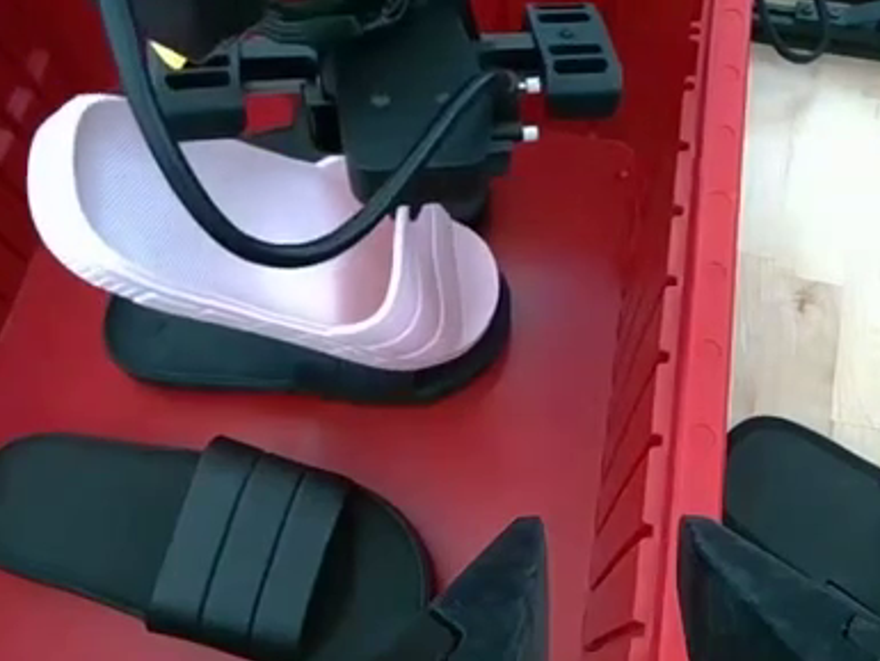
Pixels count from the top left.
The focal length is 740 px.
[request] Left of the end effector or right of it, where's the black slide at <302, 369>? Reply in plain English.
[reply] For alignment with the black slide at <302, 369>, the direction of travel is left.
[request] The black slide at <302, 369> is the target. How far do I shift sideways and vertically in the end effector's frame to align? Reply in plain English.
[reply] In the tool frame, pointing the fingers straight at the black slide at <302, 369> calls for a shift of 15.2cm to the left and 6.6cm down.
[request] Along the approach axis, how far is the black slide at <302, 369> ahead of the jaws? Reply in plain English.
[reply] The fingertips would come level with the black slide at <302, 369> after a forward move of 31.4cm.
